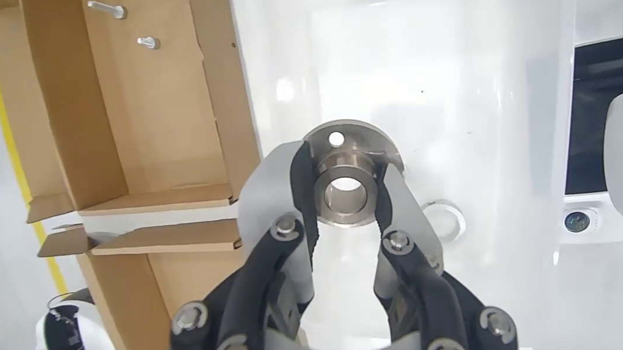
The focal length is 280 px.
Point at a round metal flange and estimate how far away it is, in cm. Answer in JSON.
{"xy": [349, 150], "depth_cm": 12.5}
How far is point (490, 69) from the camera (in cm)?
25.0
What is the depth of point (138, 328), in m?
0.369
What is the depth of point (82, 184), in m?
0.316
